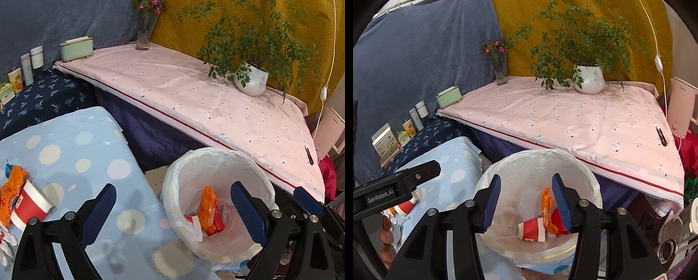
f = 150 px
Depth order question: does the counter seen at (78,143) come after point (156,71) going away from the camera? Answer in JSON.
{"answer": false}
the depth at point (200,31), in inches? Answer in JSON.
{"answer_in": 30.2}
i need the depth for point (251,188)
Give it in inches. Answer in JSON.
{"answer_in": 13.0}
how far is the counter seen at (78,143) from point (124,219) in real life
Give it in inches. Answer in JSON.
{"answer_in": 8.2}
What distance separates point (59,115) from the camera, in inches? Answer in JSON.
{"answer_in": 21.9}
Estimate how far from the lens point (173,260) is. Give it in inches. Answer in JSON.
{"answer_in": 6.9}
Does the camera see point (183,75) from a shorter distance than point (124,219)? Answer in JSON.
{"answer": false}
